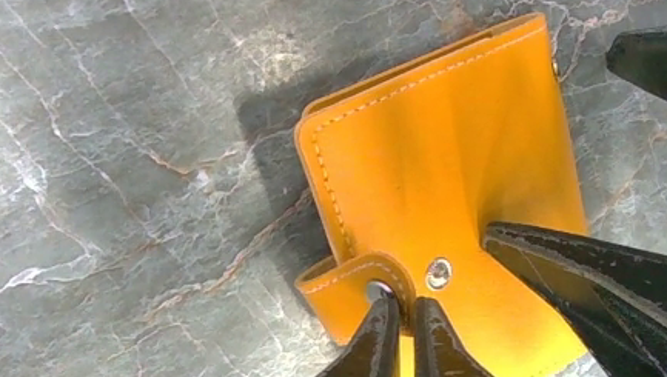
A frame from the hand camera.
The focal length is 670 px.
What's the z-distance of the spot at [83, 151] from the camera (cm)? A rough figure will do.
~15 cm
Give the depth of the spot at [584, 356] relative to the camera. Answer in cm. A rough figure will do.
~22 cm
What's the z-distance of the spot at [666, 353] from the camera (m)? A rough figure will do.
~0.13 m
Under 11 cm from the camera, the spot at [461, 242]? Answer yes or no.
no
